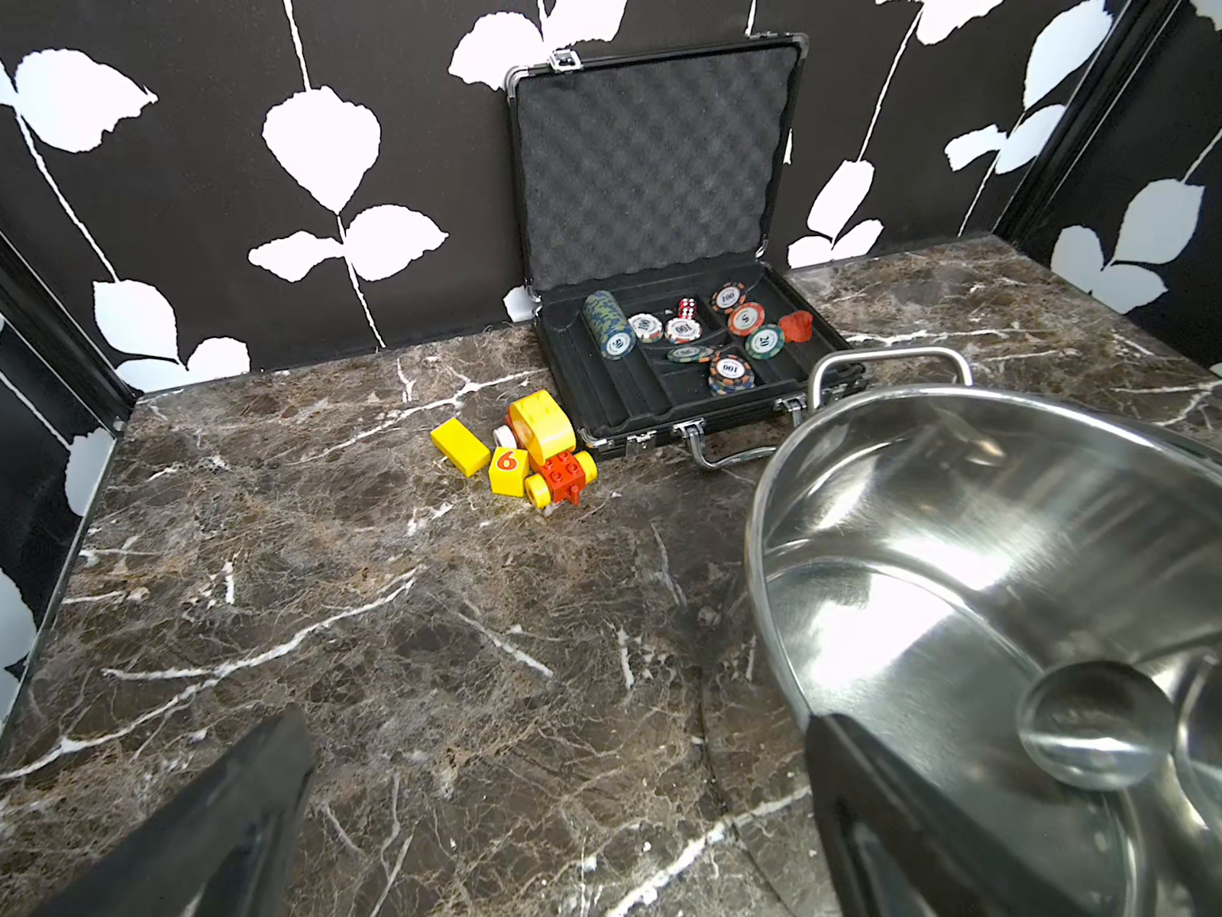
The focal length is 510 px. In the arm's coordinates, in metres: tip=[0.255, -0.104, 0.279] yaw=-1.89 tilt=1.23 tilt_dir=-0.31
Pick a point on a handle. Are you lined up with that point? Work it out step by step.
Handle: at (839, 358)
Spot straight below the gripper: (568, 889)
Error right in the image: about 0.167 m
Error up in the image: about 0.217 m
Image right, in the arm's axes = (cos(yaw), sin(yaw)) = (cos(-1.89), sin(-1.89)) = (-0.314, -0.949)
Image up, in the arm's axes = (-sin(yaw), cos(yaw)) = (0.949, -0.314)
Move = error right * image right + error up * image up = 0.167 * (-0.314, -0.949) + 0.217 * (0.949, -0.314) = (0.153, -0.227) m
Target = tip + move = (0.255, -0.104) + (0.153, -0.227) = (0.408, -0.331) m
Distance to move = sqrt(0.153^2 + (-0.227)^2) = 0.274 m
Lined up (within 0.02 m)? 0.274 >= 0.02, so no
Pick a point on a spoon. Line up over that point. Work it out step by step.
Spoon: at (1099, 753)
Spot straight below the gripper: (568, 889)
Error right in the image: about 0.290 m
Error up in the image: about 0.050 m
Image right, in the arm's axes = (cos(yaw), sin(yaw)) = (cos(-1.89), sin(-1.89)) = (-0.314, -0.949)
Image up, in the arm's axes = (-sin(yaw), cos(yaw)) = (0.949, -0.314)
Move = error right * image right + error up * image up = 0.290 * (-0.314, -0.949) + 0.050 * (0.949, -0.314) = (-0.044, -0.291) m
Target = tip + move = (0.255, -0.104) + (-0.044, -0.291) = (0.211, -0.395) m
Distance to move = sqrt((-0.044)^2 + (-0.291)^2) = 0.294 m
Lined up already (within 0.02 m)? 0.294 >= 0.02, so no
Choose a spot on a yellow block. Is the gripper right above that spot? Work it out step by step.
Yellow block: at (453, 437)
Spot straight below the gripper: (568, 889)
Error right in the image: about -0.105 m
Error up in the image: about 0.313 m
Image right, in the arm's axes = (cos(yaw), sin(yaw)) = (cos(-1.89), sin(-1.89)) = (-0.314, -0.949)
Image up, in the arm's axes = (-sin(yaw), cos(yaw)) = (0.949, -0.314)
Move = error right * image right + error up * image up = -0.105 * (-0.314, -0.949) + 0.313 * (0.949, -0.314) = (0.330, 0.001) m
Target = tip + move = (0.255, -0.104) + (0.330, 0.001) = (0.585, -0.103) m
Distance to move = sqrt(0.330^2 + 0.001^2) = 0.330 m
Lined up (within 0.02 m)? 0.330 >= 0.02, so no
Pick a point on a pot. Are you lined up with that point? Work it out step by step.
Pot: at (982, 536)
Spot straight below the gripper: (568, 889)
Error right in the image: about 0.276 m
Error up in the image: about 0.163 m
Image right, in the arm's axes = (cos(yaw), sin(yaw)) = (cos(-1.89), sin(-1.89)) = (-0.314, -0.949)
Image up, in the arm's axes = (-sin(yaw), cos(yaw)) = (0.949, -0.314)
Move = error right * image right + error up * image up = 0.276 * (-0.314, -0.949) + 0.163 * (0.949, -0.314) = (0.068, -0.313) m
Target = tip + move = (0.255, -0.104) + (0.068, -0.313) = (0.323, -0.417) m
Distance to move = sqrt(0.068^2 + (-0.313)^2) = 0.320 m
Lined up (within 0.02 m)? 0.320 >= 0.02, so no
